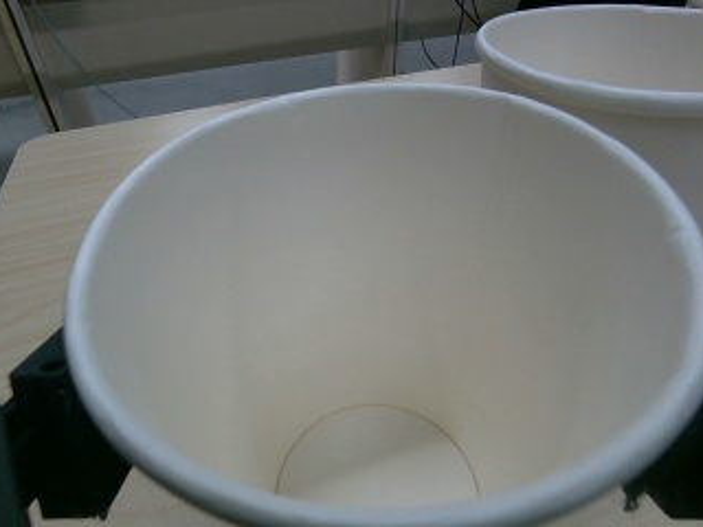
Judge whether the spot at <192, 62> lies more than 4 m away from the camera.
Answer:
No
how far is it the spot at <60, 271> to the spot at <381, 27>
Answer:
The distance is about 1.55 m.
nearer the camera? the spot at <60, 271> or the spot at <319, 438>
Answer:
the spot at <319, 438>
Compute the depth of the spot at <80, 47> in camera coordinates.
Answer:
That's 1.35 m.
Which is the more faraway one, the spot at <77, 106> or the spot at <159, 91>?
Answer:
I think the spot at <159, 91>.
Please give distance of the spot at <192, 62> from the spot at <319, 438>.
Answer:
The distance is about 1.56 m.
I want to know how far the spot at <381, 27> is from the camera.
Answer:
It's roughly 1.55 m from the lens.
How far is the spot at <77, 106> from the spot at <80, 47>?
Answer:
It comes to 0.18 m.
